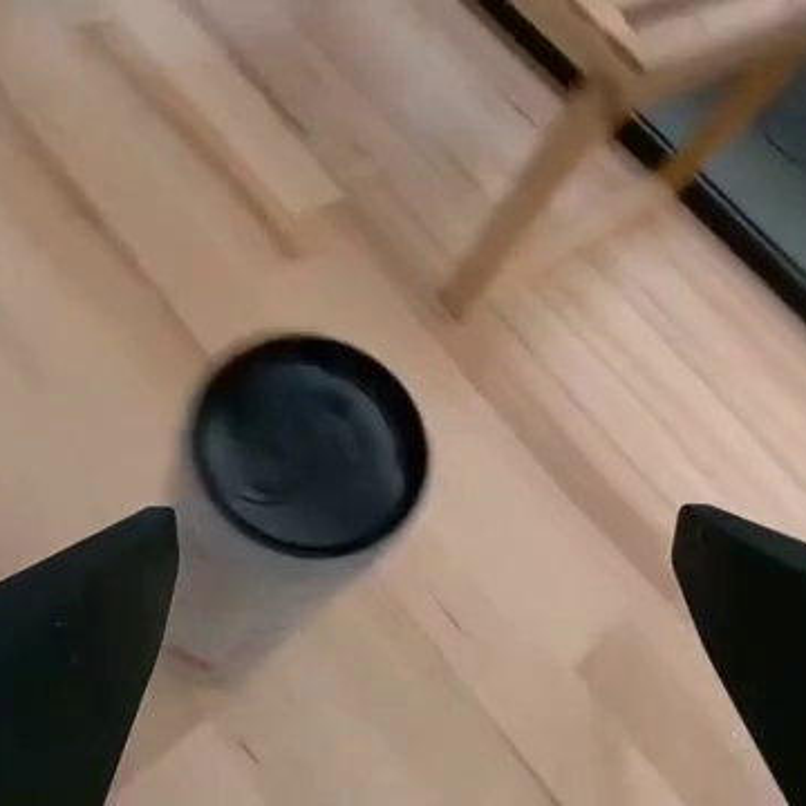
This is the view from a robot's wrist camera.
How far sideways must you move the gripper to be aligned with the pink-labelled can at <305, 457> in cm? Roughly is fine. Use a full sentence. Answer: The off-center distance of the pink-labelled can at <305, 457> from the gripper centerline is 2 cm left.
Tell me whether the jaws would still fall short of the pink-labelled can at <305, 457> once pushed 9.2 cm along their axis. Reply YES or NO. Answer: NO
